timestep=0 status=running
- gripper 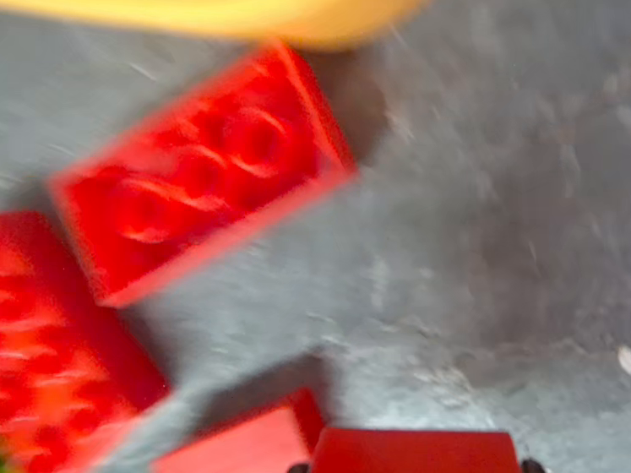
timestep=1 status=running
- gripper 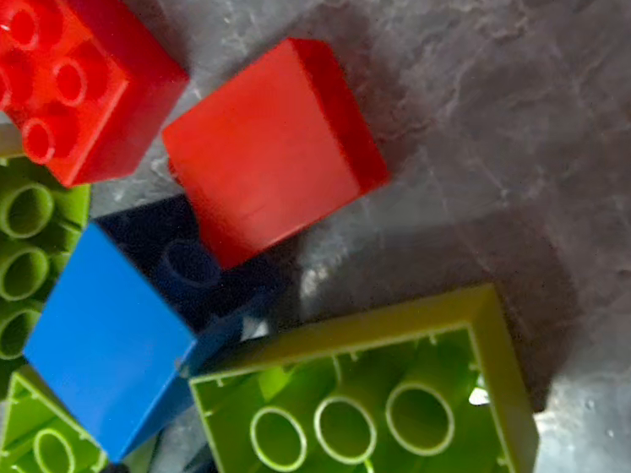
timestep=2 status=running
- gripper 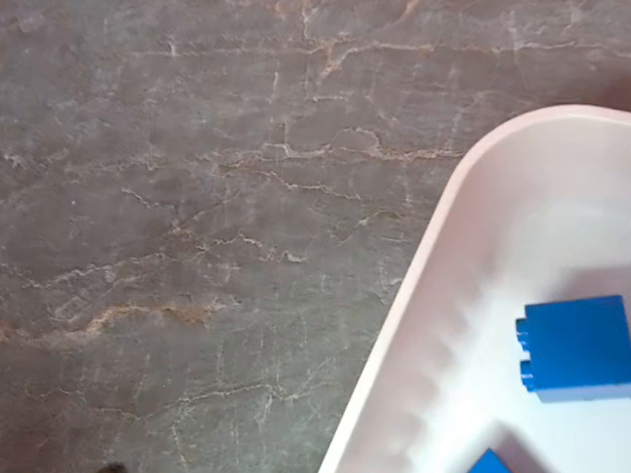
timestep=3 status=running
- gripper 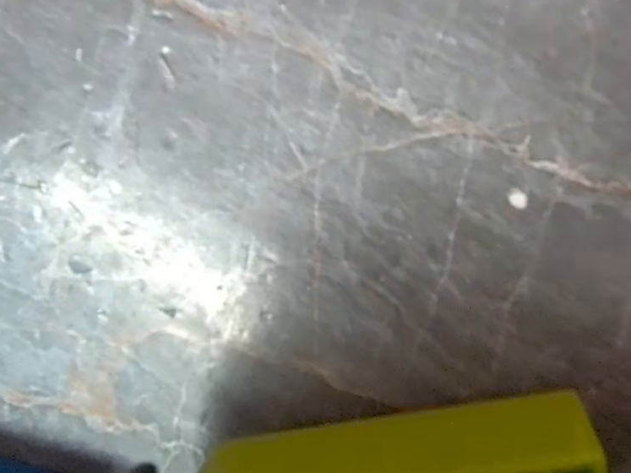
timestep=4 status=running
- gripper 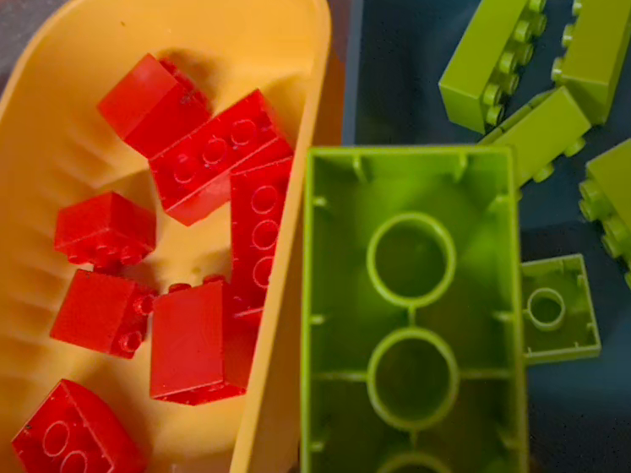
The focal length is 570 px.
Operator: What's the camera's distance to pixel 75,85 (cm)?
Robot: Approximately 31.0 cm.
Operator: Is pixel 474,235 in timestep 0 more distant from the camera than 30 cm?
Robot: no
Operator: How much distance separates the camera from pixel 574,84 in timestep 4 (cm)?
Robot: Maybe 21.0 cm.
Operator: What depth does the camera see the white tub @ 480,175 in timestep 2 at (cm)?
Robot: Maybe 23.0 cm.
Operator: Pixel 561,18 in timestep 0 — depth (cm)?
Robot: Approximately 13.0 cm.
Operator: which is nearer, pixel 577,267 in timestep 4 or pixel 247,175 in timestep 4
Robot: The nearer one is pixel 577,267 in timestep 4.
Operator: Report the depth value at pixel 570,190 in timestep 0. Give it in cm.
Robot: Approximately 13.2 cm.
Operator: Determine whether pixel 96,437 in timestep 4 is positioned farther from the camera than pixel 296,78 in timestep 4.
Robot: no
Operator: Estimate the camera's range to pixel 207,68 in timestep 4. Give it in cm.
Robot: Roughly 32.3 cm from the viewpoint.
